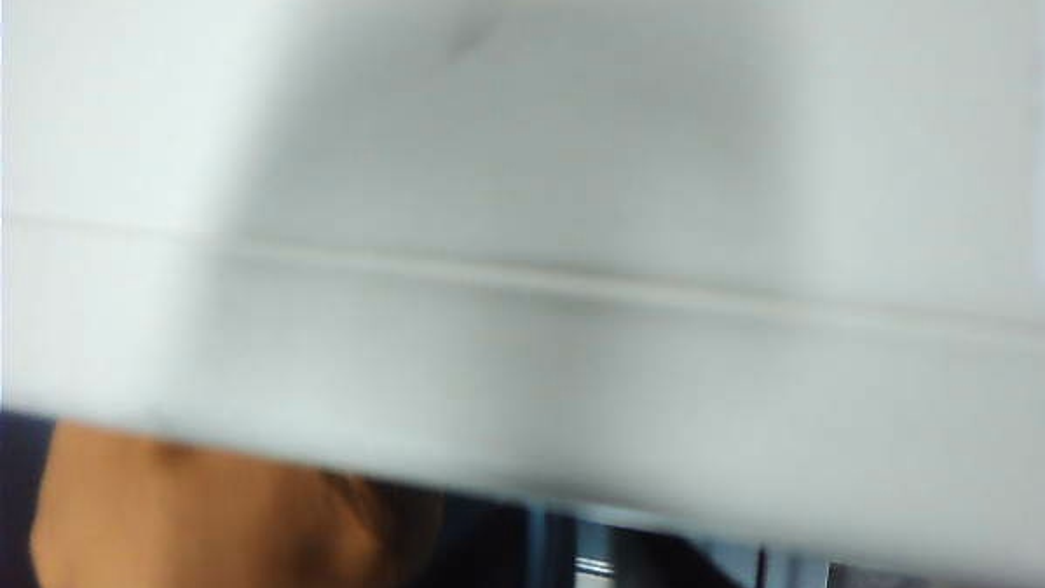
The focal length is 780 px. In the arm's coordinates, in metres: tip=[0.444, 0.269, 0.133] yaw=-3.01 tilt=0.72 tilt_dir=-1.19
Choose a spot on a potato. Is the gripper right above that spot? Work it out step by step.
Potato: at (194, 550)
Spot straight below the gripper: (571, 507)
Error right in the picture ≈ -0.049 m
Error up in the picture ≈ -0.009 m
Picture right, in the arm's axes = (cos(yaw), sin(yaw)) = (cos(-3.01), sin(-3.01)) = (-0.991, -0.131)
Picture up, in the arm's axes = (-sin(yaw), cos(yaw)) = (0.131, -0.991)
Move = error right × picture right + error up × picture up = -0.049 × (-0.991, -0.131) + (-0.009) × (0.131, -0.991) = (0.047, 0.015) m
New position = tip + move = (0.444, 0.269) + (0.047, 0.015) = (0.491, 0.284) m
Length of the move = √(0.047² + 0.015²) = 0.049 m
Lined up (within 0.02 m)? 0.049 ≥ 0.02, so no
